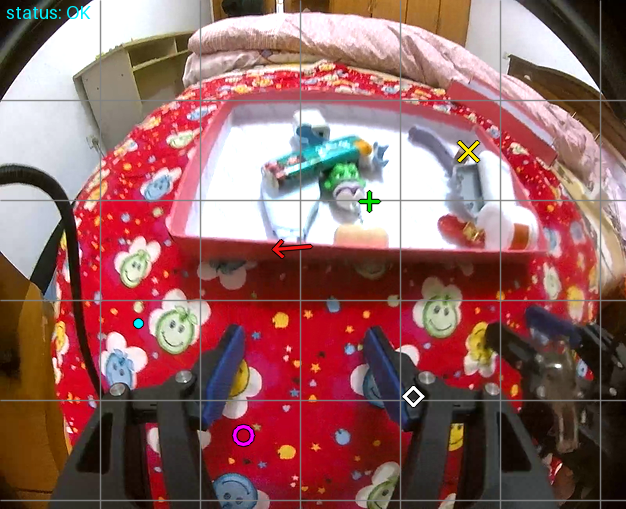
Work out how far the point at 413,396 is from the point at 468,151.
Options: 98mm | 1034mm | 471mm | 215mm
215mm

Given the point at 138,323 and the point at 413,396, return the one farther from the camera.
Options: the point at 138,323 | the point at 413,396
the point at 138,323

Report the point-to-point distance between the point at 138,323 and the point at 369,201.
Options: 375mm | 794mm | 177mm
177mm

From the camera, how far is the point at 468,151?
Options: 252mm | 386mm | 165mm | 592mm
165mm

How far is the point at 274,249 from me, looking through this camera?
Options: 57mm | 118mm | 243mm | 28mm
118mm

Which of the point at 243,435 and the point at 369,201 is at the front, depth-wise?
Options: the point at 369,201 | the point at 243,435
the point at 243,435

